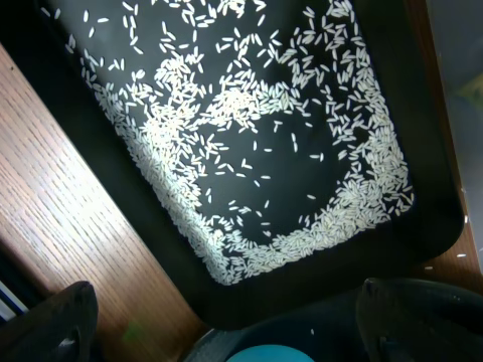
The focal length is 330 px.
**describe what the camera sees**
A black tray with white rice-like grains scattered in it sits on a wood-look surface, with dark gripper parts and a round dark object with a teal top at the bottom edge.

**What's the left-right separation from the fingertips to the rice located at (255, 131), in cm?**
right by 2 cm

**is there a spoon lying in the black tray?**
No, there's no spoon in the tray.

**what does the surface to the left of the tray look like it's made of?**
It looks like wood, with visible brown grain.

